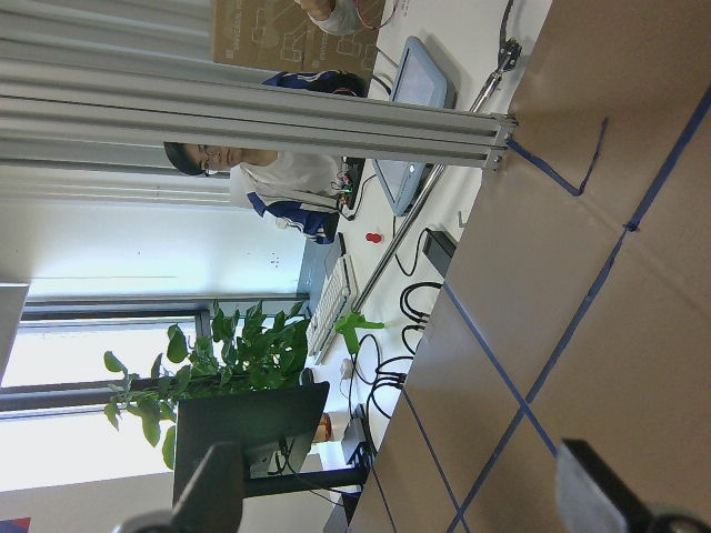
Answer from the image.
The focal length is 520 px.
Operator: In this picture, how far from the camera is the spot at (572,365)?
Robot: 549 mm
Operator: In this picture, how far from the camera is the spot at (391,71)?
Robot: 1150 mm
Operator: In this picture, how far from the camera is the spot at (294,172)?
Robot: 1698 mm
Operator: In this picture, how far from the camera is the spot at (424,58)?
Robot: 937 mm
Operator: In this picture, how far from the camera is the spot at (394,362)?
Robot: 1038 mm
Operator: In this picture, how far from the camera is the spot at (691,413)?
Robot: 425 mm
